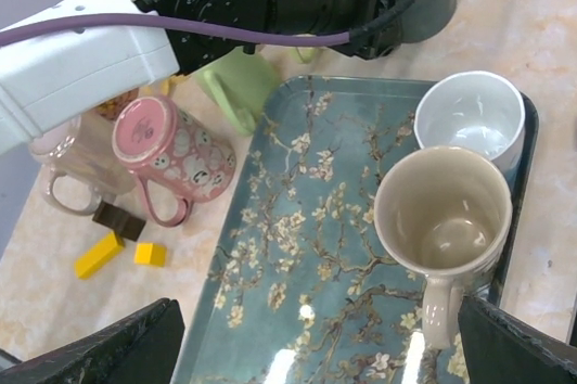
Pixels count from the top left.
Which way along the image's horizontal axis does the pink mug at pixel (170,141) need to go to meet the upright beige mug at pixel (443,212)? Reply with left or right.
right
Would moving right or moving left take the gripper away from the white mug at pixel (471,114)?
left
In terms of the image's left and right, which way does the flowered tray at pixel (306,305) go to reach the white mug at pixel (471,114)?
right
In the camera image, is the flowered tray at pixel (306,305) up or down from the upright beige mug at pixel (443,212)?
down
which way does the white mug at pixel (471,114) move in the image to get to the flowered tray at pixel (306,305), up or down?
down
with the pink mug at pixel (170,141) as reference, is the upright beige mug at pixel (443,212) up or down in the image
down
